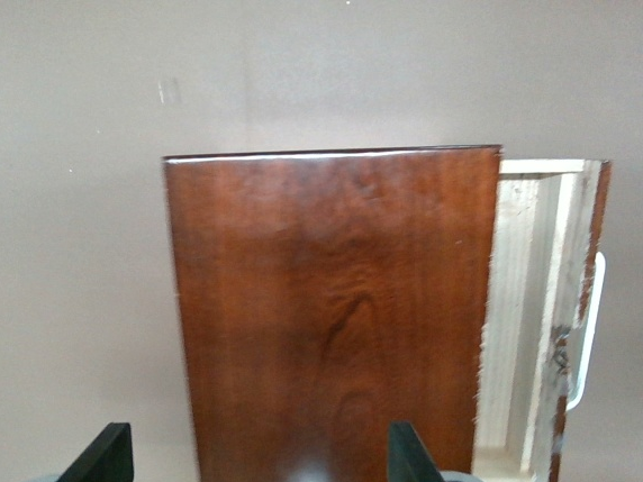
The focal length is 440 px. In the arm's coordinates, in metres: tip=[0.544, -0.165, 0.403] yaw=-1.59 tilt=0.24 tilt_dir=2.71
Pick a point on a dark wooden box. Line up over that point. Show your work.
Dark wooden box: pixel (328, 336)
Going straight down, the gripper lands at: (297, 277)
Offset right in the picture ≈ 0.026 m
Offset up in the picture ≈ -0.052 m
Picture right, in the arm's axes = (cos(yaw), sin(yaw)) = (cos(-1.59), sin(-1.59)) = (-0.019, -1.000)
Picture up, in the arm's axes = (-sin(yaw), cos(yaw)) = (1.000, -0.019)
Move = offset right × picture right + offset up × picture up = 0.026 × (-0.019, -1.000) + (-0.052) × (1.000, -0.019) = (-0.052, -0.025) m
Target = tip + move = (0.544, -0.165) + (-0.052, -0.025) = (0.492, -0.190) m
Distance to move = √((-0.052)² + (-0.025)²) = 0.058 m
Lined up before moving (within 0.02 m)? 0.058 ≥ 0.02, so no
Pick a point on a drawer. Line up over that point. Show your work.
Drawer: pixel (514, 336)
Going straight down, the gripper lands at: (297, 277)
Offset right in the picture ≈ 0.215 m
Offset up in the picture ≈ -0.087 m
Picture right, in the arm's axes = (cos(yaw), sin(yaw)) = (cos(-1.59), sin(-1.59)) = (-0.019, -1.000)
Picture up, in the arm's axes = (-sin(yaw), cos(yaw)) = (1.000, -0.019)
Move = offset right × picture right + offset up × picture up = 0.215 × (-0.019, -1.000) + (-0.087) × (1.000, -0.019) = (-0.091, -0.213) m
Target = tip + move = (0.544, -0.165) + (-0.091, -0.213) = (0.453, -0.378) m
Distance to move = √((-0.091)² + (-0.213)²) = 0.232 m
Lined up before moving (within 0.02 m)? 0.232 ≥ 0.02, so no
